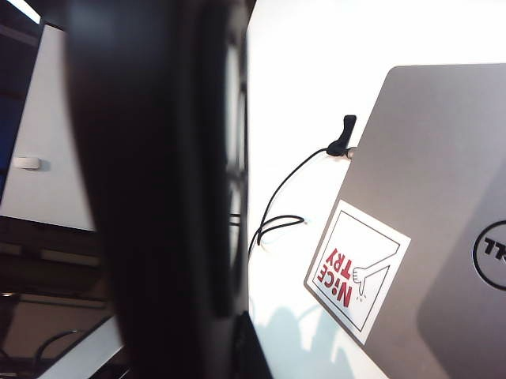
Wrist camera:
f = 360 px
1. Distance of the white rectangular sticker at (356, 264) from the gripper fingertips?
23.3 centimetres.
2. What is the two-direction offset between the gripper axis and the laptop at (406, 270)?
11.5 centimetres to the right, then 10.6 centimetres down.
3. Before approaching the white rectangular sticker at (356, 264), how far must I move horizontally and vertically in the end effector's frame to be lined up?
9.0 centimetres to the right, then 13.4 centimetres down.
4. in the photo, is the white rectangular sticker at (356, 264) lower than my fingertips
No.
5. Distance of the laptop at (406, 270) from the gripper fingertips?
20.5 centimetres.
